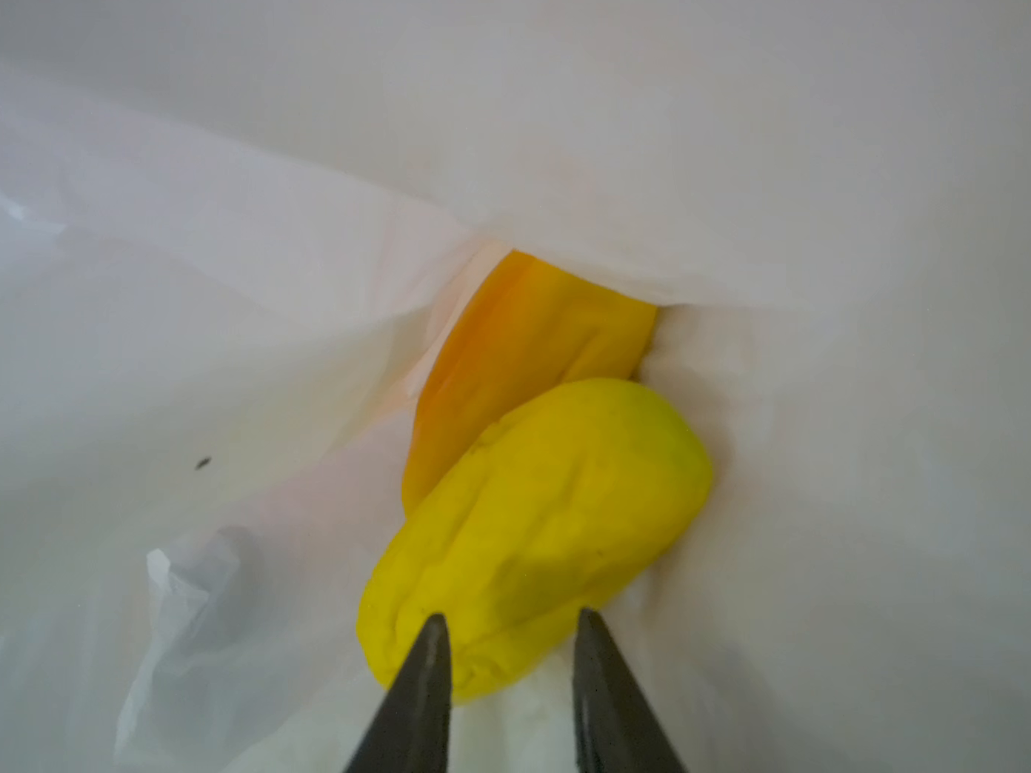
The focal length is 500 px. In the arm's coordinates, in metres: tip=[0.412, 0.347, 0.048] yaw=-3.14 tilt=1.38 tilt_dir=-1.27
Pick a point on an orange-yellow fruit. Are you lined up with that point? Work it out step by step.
Orange-yellow fruit: at (529, 360)
Spot straight below the gripper: (655, 669)
Error right in the image: about 0.005 m (as if seen from straight overhead; perspective puts the point's pixel left of the landing spot)
Error up in the image: about 0.066 m
Image right, in the arm's axes = (cos(yaw), sin(yaw)) = (cos(-3.14), sin(-3.14)) = (-1.000, -0.002)
Image up, in the arm's axes = (-sin(yaw), cos(yaw)) = (0.002, -1.000)
Move = error right * image right + error up * image up = 0.005 * (-1.000, -0.002) + 0.066 * (0.002, -1.000) = (-0.005, -0.066) m
Target = tip + move = (0.412, 0.347) + (-0.005, -0.066) = (0.407, 0.281) m
Distance to move = sqrt((-0.005)^2 + (-0.066)^2) = 0.066 m
Lined up (within 0.02 m)? 0.066 >= 0.02, so no
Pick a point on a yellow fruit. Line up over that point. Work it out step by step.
Yellow fruit: at (546, 523)
Spot straight below the gripper: (655, 669)
Error right in the image: about 0.004 m
Error up in the image: about 0.022 m
Image right, in the arm's axes = (cos(yaw), sin(yaw)) = (cos(-3.14), sin(-3.14)) = (-1.000, -0.002)
Image up, in the arm's axes = (-sin(yaw), cos(yaw)) = (0.002, -1.000)
Move = error right * image right + error up * image up = 0.004 * (-1.000, -0.002) + 0.022 * (0.002, -1.000) = (-0.004, -0.022) m
Target = tip + move = (0.412, 0.347) + (-0.004, -0.022) = (0.408, 0.325) m
Distance to move = sqrt((-0.004)^2 + (-0.022)^2) = 0.022 m
Lined up before the move (within 0.02 m)? 0.022 >= 0.02, so no
